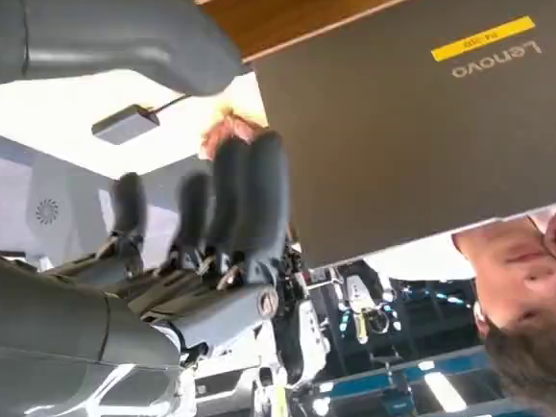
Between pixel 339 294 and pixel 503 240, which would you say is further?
pixel 339 294

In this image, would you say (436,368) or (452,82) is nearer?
(452,82)

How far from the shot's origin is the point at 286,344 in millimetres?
1966

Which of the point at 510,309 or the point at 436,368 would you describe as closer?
the point at 510,309

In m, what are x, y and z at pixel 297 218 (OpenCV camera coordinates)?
(0.014, 0.008, 0.316)

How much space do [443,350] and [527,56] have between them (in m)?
5.234

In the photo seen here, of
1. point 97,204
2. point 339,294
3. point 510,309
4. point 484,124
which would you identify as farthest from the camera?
point 339,294

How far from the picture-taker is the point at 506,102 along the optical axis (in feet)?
1.039

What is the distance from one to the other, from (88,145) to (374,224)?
1.272ft

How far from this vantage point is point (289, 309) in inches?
80.91

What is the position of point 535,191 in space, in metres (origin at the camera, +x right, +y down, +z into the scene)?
(0.167, -0.011, 0.286)

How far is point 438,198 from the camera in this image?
0.300 meters

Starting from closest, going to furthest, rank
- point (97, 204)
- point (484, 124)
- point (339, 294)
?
1. point (484, 124)
2. point (97, 204)
3. point (339, 294)

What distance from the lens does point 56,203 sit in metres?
1.357

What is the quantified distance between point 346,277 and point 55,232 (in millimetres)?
3371

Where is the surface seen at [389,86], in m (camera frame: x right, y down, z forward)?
(0.089, -0.098, 0.346)

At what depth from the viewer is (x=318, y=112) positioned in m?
0.351

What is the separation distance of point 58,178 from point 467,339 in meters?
4.892

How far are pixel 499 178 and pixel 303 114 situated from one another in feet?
0.499

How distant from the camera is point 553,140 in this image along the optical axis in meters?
0.297

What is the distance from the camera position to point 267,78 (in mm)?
377

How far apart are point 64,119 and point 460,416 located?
4.372m

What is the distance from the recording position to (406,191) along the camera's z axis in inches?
12.08
